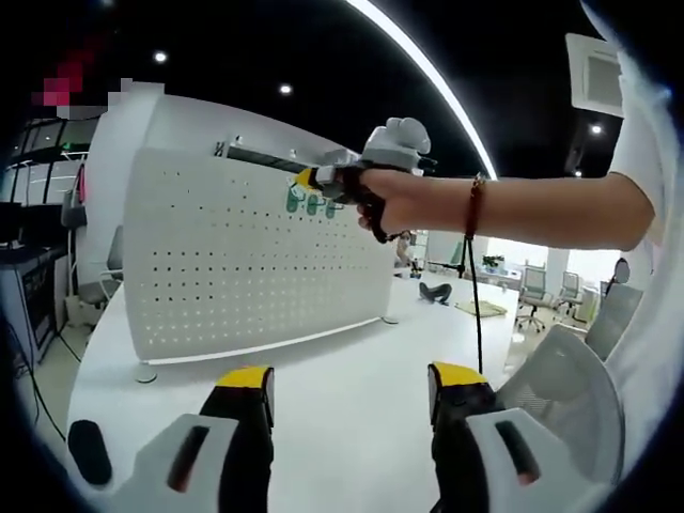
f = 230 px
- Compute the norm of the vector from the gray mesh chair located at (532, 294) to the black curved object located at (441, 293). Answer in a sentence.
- distance from the gray mesh chair located at (532, 294) to the black curved object located at (441, 293) is roughly 314.4 cm
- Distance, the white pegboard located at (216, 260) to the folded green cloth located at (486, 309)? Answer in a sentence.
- As the crow flies, the white pegboard located at (216, 260) to the folded green cloth located at (486, 309) is 106.8 cm.
